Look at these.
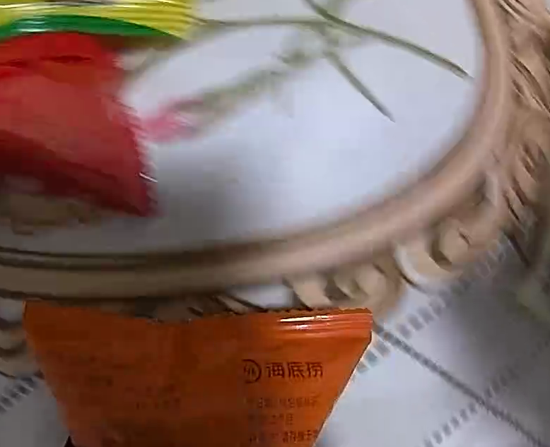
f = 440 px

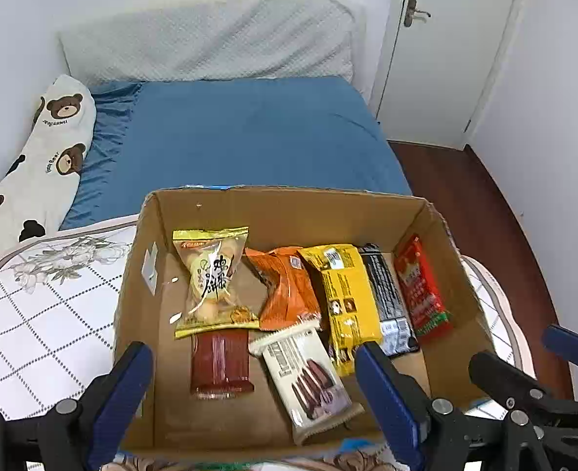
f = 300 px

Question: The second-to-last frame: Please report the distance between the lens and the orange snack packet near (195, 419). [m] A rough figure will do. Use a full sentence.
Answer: The depth of the orange snack packet near (195, 419) is 0.08 meters.

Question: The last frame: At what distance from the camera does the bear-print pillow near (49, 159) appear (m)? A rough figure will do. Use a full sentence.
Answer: From where the picture was taken, the bear-print pillow near (49, 159) is about 0.80 meters away.

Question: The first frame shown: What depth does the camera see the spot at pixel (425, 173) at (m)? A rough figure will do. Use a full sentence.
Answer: The spot at pixel (425, 173) appears at a camera distance of 0.13 meters.

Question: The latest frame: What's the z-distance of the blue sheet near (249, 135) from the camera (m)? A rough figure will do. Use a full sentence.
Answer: The camera sees the blue sheet near (249, 135) at a depth of 1.02 meters.

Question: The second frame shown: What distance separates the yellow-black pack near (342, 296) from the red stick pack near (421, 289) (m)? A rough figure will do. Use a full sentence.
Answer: distance from the yellow-black pack near (342, 296) to the red stick pack near (421, 289) is roughly 0.10 meters

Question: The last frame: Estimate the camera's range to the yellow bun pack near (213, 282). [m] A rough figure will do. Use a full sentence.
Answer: The yellow bun pack near (213, 282) has a depth from the camera of 0.30 meters.

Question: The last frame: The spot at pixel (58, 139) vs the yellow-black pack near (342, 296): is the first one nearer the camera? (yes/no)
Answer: No.

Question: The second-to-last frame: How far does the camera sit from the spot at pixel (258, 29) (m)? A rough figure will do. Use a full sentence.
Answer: The spot at pixel (258, 29) sits 0.11 meters from the camera.

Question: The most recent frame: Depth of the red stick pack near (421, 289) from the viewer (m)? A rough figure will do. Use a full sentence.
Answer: The camera's distance to the red stick pack near (421, 289) comes out to 0.33 meters.

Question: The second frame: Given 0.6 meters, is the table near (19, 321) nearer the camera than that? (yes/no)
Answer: Yes.

